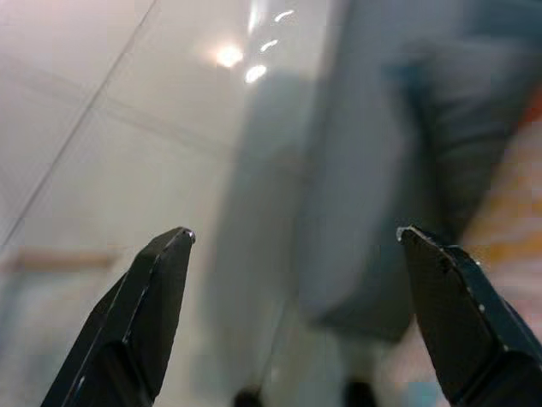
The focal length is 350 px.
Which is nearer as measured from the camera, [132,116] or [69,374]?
[69,374]

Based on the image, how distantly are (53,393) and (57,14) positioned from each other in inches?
40.32

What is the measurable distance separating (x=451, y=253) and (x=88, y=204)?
843 mm

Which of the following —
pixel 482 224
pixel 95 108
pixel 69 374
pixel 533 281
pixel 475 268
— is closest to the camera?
pixel 69 374

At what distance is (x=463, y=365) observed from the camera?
7.7cm

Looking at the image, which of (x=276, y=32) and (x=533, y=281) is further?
(x=276, y=32)

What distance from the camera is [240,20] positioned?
36.42 inches

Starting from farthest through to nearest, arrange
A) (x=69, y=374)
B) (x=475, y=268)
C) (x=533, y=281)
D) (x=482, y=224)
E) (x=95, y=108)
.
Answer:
(x=95, y=108) → (x=482, y=224) → (x=533, y=281) → (x=475, y=268) → (x=69, y=374)

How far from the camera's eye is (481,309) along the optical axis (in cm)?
7.2

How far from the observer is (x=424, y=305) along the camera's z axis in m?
0.096

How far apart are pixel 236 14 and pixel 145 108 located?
358 mm

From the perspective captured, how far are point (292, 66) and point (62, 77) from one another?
21.84 inches

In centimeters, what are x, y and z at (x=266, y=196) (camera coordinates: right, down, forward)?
(-1.1, -1.7, 82.9)

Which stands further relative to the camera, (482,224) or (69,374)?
(482,224)

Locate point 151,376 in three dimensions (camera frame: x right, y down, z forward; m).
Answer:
(-0.027, 0.039, 0.078)

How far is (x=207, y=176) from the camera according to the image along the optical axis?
823mm

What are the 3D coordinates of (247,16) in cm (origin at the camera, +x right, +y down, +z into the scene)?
(-6.5, -50.2, 93.3)

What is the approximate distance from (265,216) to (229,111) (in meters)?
0.277

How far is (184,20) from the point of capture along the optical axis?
2.949ft

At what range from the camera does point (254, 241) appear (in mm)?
813

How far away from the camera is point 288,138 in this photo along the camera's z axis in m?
0.864

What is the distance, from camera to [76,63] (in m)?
0.823

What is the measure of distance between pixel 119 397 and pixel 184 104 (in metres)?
0.851
